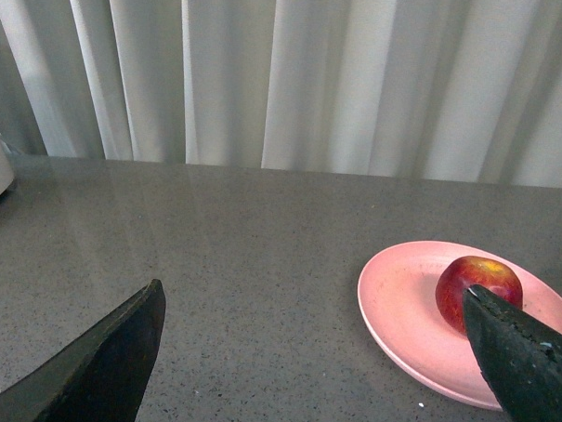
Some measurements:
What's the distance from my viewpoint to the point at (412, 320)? Approx. 400 millimetres.
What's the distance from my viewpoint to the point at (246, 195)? Approx. 651 millimetres.
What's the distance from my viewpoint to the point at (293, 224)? Approx. 568 millimetres.
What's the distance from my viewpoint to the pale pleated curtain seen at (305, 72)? Approx. 635 millimetres.
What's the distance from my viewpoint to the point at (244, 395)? Approx. 324 millimetres.
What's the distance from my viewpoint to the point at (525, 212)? Approx. 609 millimetres.
